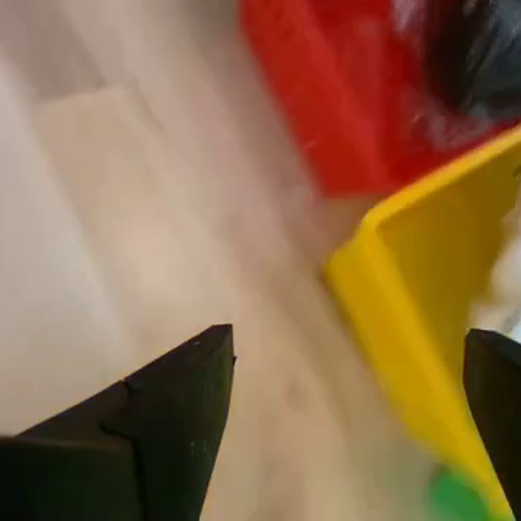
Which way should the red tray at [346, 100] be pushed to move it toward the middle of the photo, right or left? Left
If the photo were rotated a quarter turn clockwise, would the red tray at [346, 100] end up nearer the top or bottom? Bottom
